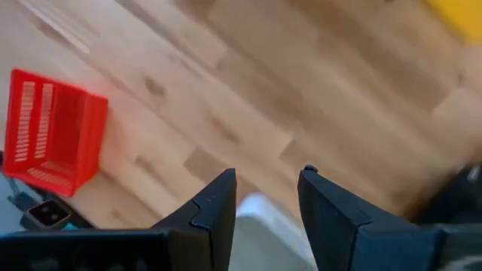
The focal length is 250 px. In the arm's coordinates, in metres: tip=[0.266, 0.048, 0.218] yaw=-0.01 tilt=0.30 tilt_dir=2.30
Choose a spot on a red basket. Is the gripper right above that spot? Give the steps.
Red basket: pixel (57, 114)
Spot straight below the gripper: (288, 127)
Gap right in the picture ~ -0.340 m
Gap up in the picture ~ 0.016 m
Picture right, in the arm's axes = (cos(yaw), sin(yaw)) = (cos(-0.01), sin(-0.01)) = (1.000, -0.010)
Picture up, in the arm's axes = (-sin(yaw), cos(yaw)) = (0.010, 1.000)
Move = gap right * picture right + gap up * picture up = -0.340 * (1.000, -0.010) + 0.016 * (0.010, 1.000) = (-0.340, 0.019) m
Target = tip + move = (0.266, 0.048) + (-0.340, 0.019) = (-0.074, 0.067) m
Length of the move = sqrt((-0.340)**2 + 0.019**2) = 0.341 m
Lined up (within 0.02 m)? 0.341 >= 0.02, so no
